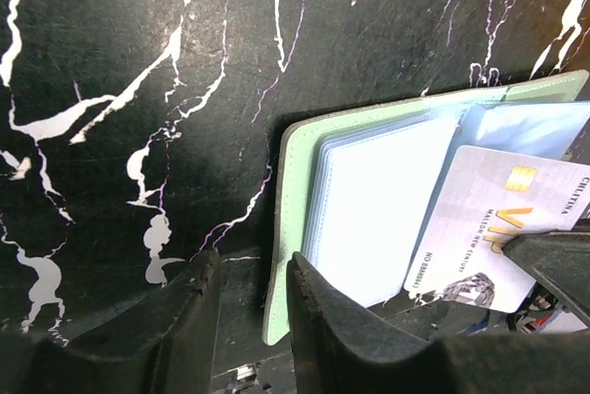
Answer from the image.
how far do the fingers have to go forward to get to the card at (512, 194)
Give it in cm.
About 3.0 cm.
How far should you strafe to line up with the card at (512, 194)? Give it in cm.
Right by 10.4 cm.
